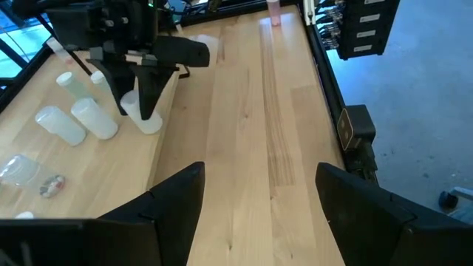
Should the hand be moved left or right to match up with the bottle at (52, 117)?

left

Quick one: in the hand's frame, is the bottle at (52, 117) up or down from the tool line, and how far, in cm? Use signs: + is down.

3.5

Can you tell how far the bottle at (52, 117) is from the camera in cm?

33.1

